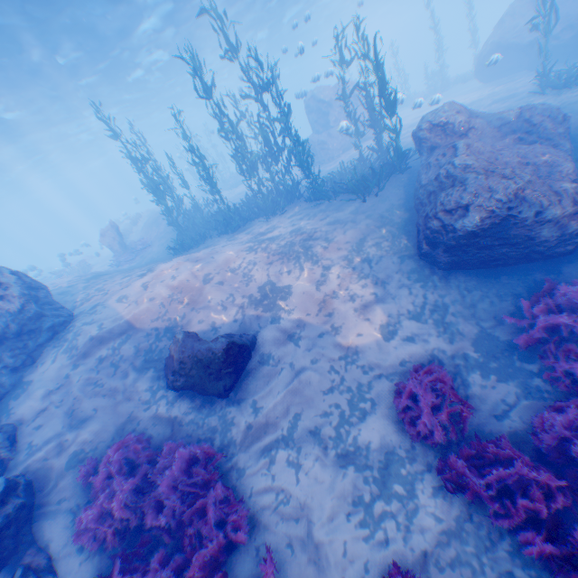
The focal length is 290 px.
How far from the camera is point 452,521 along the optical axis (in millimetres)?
4238

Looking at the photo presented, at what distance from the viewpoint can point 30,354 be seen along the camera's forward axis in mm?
8641

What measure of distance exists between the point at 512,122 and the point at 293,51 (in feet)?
168

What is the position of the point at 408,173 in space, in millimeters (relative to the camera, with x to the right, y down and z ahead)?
(4626, -4451, 11172)

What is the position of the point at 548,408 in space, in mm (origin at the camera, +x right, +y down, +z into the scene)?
(4383, 2020, 4879)

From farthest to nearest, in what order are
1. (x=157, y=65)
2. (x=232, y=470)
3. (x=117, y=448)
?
1. (x=157, y=65)
2. (x=117, y=448)
3. (x=232, y=470)

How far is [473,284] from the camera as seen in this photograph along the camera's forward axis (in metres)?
7.02

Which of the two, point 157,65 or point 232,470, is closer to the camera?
point 232,470

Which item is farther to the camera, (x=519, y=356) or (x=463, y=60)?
(x=463, y=60)

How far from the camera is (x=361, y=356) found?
6598 millimetres

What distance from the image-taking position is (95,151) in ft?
159

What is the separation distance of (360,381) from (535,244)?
4.91 m

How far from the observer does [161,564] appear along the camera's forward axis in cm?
473

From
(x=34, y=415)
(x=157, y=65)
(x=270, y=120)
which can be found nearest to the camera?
(x=34, y=415)

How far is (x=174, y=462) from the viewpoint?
5.43m

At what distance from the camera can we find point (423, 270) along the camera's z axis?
764 cm

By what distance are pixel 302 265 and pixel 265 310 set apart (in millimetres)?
1837

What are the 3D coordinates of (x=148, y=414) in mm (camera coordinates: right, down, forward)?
(-3384, 3036, 6965)

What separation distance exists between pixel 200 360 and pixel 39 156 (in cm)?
4661

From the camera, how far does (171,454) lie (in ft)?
18.7

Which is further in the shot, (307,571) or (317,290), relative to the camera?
(317,290)

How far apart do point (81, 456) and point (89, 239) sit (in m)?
88.3

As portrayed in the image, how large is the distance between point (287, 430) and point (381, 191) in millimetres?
8771
